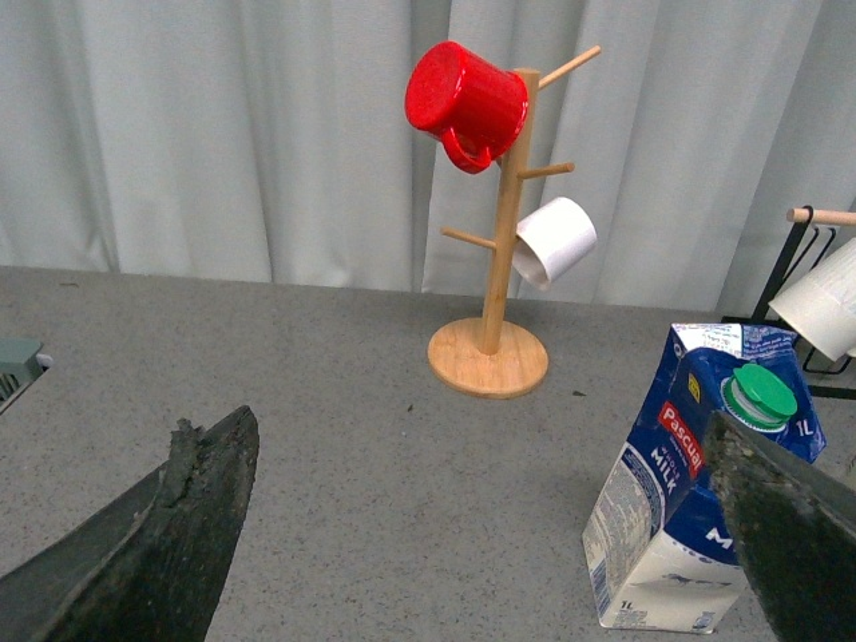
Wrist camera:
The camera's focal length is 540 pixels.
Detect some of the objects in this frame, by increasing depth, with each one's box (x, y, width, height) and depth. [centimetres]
1. blue milk carton: [583, 324, 242, 309]; 28.9 cm
2. red mug: [405, 41, 123, 133]; 38.4 cm
3. white mug: [512, 197, 85, 93]; 49.8 cm
4. white mug: [769, 239, 87, 122]; 50.0 cm
5. wooden mug tree: [428, 47, 173, 352]; 57.1 cm

